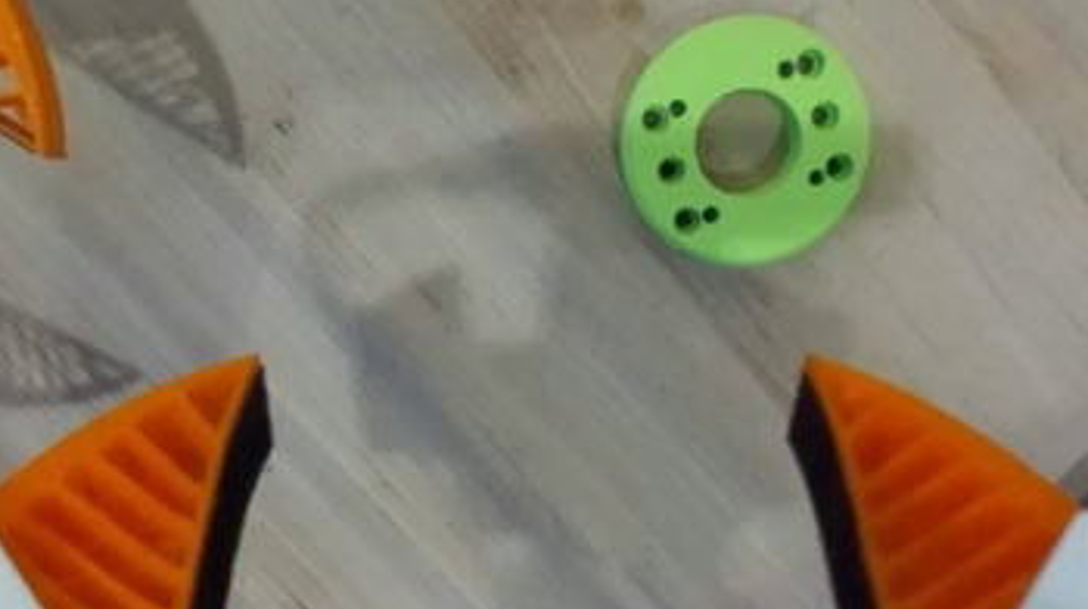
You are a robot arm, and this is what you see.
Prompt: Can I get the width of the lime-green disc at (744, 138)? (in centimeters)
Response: 8.9 cm

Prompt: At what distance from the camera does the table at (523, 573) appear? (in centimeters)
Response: 46.7 cm

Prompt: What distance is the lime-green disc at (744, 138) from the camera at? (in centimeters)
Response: 43.2 cm

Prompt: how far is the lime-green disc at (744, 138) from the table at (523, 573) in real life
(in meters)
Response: 0.194 m

